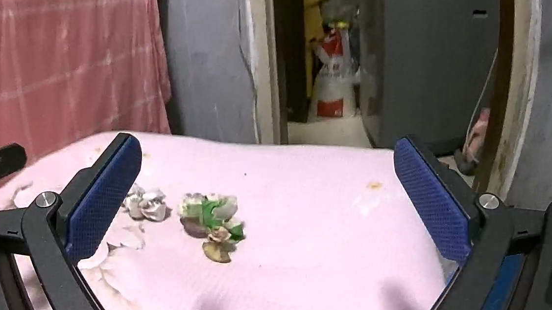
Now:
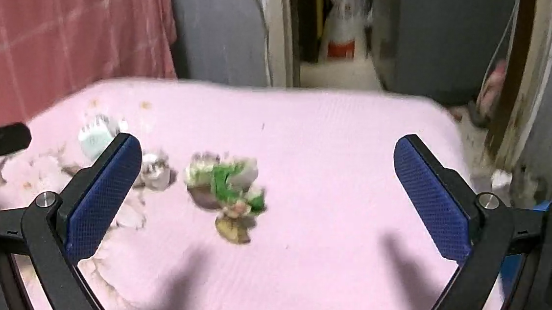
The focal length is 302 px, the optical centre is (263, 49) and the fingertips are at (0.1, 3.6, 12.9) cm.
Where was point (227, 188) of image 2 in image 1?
[212, 218]
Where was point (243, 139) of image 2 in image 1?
[228, 184]
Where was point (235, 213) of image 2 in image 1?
[219, 238]
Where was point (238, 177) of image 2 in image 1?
[221, 209]
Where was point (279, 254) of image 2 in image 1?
[253, 270]
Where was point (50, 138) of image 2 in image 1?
[58, 176]
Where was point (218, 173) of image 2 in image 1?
[206, 206]
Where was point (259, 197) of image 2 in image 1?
[238, 227]
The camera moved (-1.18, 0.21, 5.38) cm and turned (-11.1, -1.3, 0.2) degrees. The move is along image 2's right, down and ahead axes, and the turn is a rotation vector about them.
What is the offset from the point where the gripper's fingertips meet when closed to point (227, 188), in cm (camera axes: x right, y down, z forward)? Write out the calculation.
Same point in image 1: (212, 218)
Lens distortion: too large to triangulate
Estimated depth ≈ 17.1 cm
Right of the camera ≈ -2.2 cm
Down from the camera ≈ 8.6 cm
Offset = (right, down, depth) - fingertips = (-2.2, 8.6, 17.1) - (0.1, 3.6, 12.9) = (-2.3, 5.0, 4.2) cm
Between the fingers? no
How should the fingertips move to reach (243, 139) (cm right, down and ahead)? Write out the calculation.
Same point in image 1: (228, 184)
Lens distortion: too large to triangulate
Estimated depth ≈ 25.9 cm
Right of the camera ≈ -1.8 cm
Down from the camera ≈ 8.0 cm
Offset = (right, down, depth) - fingertips = (-1.8, 8.0, 25.9) - (0.1, 3.6, 12.9) = (-1.9, 4.4, 13.0) cm
Between the fingers? no
